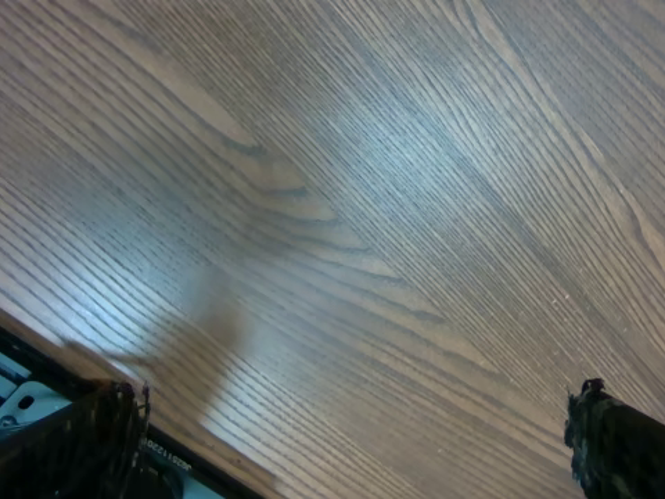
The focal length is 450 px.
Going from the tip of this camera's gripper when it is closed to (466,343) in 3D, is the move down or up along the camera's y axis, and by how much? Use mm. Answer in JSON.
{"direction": "down", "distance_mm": 38}

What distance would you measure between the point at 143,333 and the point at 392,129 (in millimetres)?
219

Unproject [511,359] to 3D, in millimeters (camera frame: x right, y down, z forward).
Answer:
(143, 88, 349)

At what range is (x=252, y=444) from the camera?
0.351m

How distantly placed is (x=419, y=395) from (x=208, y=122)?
252 millimetres

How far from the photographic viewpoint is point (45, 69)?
270 mm

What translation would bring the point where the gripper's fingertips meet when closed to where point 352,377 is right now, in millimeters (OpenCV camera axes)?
(10, 64, 247)

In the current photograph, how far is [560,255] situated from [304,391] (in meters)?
0.219

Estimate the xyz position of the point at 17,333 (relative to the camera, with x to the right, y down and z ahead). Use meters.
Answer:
(-0.210, 0.056, 0.312)

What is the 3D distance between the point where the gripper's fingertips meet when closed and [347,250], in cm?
22.2

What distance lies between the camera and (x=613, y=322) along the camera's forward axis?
1.140ft

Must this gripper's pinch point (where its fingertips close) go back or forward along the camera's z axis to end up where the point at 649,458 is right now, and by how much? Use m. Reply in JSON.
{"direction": "back", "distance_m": 0.026}

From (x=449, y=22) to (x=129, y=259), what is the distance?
256 mm

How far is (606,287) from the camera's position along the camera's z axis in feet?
1.111

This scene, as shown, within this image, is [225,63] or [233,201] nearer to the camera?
[225,63]

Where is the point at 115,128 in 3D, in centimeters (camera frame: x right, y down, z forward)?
(-13.1, -7.4, 28.2)

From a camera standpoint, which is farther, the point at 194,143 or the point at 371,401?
the point at 371,401

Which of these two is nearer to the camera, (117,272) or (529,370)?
(117,272)

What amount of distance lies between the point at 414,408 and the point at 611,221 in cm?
20.9

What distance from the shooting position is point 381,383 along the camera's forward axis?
1.134ft

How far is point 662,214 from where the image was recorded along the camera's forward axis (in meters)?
0.325

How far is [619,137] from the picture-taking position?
12.08 inches

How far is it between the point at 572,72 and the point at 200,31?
0.241 m

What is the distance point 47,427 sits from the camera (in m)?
0.075

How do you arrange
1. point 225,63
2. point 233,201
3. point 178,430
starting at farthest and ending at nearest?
point 178,430
point 233,201
point 225,63

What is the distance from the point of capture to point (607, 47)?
0.289 m

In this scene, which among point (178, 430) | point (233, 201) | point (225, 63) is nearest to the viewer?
point (225, 63)
